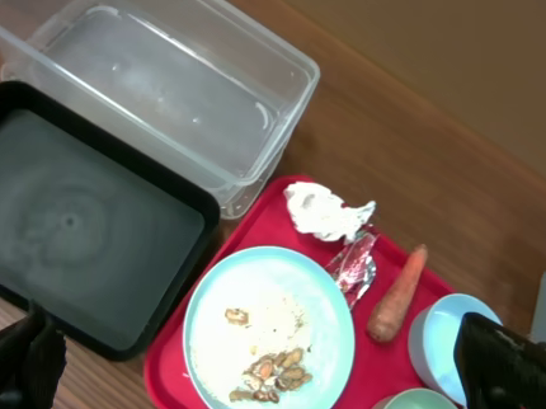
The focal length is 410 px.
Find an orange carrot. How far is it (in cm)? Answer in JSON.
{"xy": [387, 316], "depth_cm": 45.4}
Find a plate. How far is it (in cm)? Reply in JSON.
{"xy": [274, 269], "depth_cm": 46.2}
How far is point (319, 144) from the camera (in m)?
0.562
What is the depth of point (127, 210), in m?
0.450
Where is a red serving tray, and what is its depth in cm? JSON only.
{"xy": [384, 376], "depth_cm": 46.4}
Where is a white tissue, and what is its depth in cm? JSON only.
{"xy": [328, 220], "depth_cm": 48.2}
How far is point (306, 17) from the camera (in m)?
0.643
